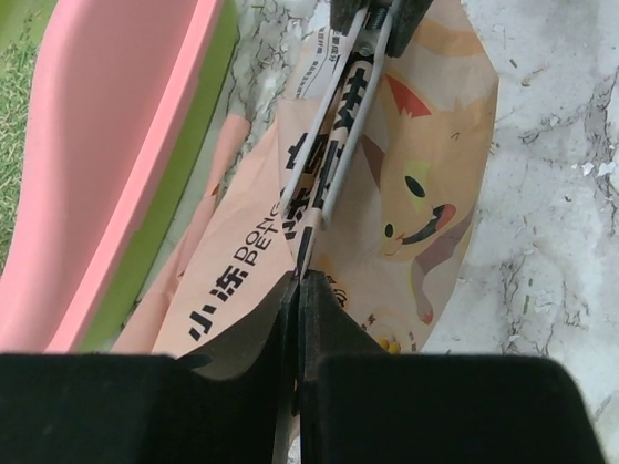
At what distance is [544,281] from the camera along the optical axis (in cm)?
26.7

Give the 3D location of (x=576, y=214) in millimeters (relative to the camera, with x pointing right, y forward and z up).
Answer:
(170, 269, 11)

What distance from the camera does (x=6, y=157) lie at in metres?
0.357

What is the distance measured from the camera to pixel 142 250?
29.6cm

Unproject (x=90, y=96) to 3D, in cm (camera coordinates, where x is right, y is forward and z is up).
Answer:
(-10.9, 21.8, 6.7)

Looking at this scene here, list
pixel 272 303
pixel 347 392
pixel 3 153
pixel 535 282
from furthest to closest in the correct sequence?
pixel 3 153 → pixel 535 282 → pixel 272 303 → pixel 347 392

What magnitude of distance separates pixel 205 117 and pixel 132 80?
88mm

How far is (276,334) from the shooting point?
3.65 inches

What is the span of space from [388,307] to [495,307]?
129 mm

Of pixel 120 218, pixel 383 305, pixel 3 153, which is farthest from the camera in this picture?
pixel 3 153

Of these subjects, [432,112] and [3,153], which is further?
[3,153]

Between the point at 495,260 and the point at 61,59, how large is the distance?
0.870 ft

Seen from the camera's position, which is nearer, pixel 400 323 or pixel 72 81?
pixel 400 323

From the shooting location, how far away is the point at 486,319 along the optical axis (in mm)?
271

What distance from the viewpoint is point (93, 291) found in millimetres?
243

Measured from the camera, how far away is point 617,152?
0.270 meters

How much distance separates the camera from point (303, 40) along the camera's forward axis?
0.336 m

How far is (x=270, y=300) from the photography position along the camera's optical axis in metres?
0.114

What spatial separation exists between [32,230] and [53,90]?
2.75 inches

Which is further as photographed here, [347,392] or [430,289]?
[430,289]

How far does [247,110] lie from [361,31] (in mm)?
204

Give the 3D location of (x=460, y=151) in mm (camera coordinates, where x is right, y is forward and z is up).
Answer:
(70, 199, 37)

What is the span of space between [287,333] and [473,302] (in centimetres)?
21.5
